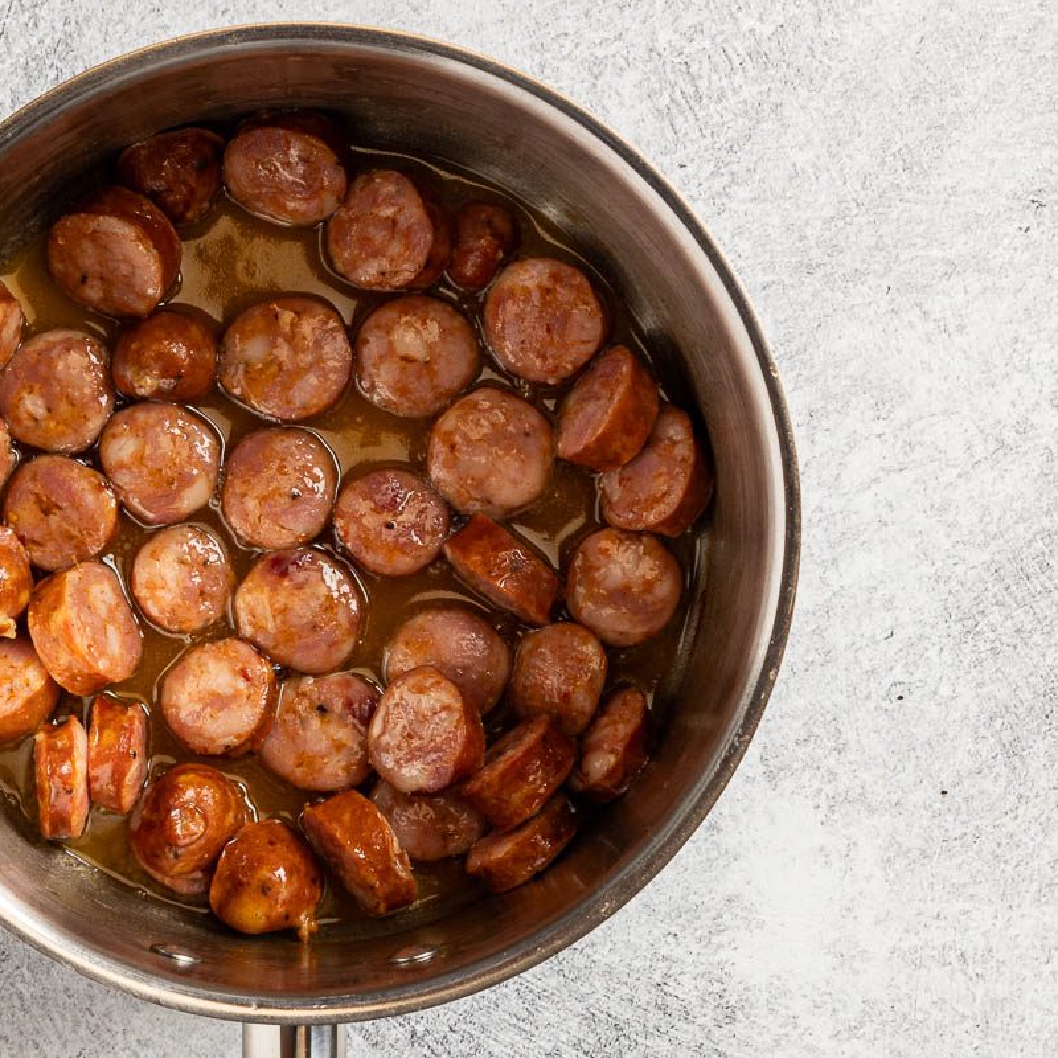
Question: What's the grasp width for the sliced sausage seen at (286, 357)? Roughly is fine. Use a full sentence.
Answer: To grasp the sliced sausage seen at (286, 357), the gripper must open about 3 centimetres.

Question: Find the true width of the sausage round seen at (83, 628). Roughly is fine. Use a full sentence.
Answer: Side to side, the width of the sausage round seen at (83, 628) is about 3 centimetres.

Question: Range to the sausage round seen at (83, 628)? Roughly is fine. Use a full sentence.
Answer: The scene depth at the sausage round seen at (83, 628) is 43 centimetres.

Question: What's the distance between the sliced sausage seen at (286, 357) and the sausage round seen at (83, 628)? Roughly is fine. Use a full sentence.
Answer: The 3D distance between the sliced sausage seen at (286, 357) and the sausage round seen at (83, 628) comes to 8 centimetres.

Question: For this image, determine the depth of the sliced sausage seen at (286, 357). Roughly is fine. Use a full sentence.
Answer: In camera coordinates, the sliced sausage seen at (286, 357) has a depth of 44 centimetres.

